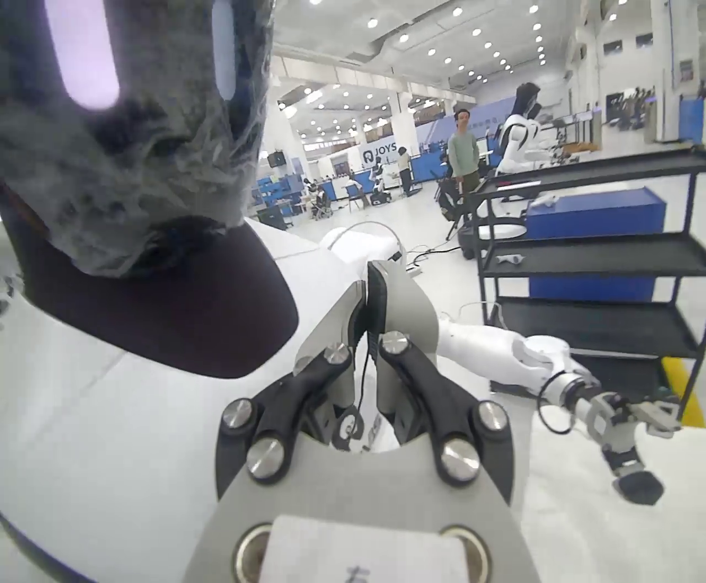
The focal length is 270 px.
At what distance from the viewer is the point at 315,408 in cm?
7.7

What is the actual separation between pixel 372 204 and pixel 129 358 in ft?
18.99

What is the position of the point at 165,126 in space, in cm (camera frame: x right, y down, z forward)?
(-8.2, -6.4, 10.4)

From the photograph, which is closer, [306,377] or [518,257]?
[306,377]

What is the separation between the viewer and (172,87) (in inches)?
3.83

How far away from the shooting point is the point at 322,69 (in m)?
4.93

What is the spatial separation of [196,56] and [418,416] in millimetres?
155

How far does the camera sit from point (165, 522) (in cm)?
12.6

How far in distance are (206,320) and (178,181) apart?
8.5cm

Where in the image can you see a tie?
[363,365]

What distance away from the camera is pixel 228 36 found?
0.353 ft

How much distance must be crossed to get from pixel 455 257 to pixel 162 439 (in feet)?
11.16

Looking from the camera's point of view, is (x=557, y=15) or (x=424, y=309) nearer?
(x=424, y=309)

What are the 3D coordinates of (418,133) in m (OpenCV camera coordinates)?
(1.260, -3.175, 5.725)

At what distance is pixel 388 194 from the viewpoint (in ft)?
18.45

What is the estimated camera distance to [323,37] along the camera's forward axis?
13.921ft

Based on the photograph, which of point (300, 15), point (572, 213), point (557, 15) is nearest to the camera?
point (572, 213)

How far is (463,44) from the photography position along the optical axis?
5349mm
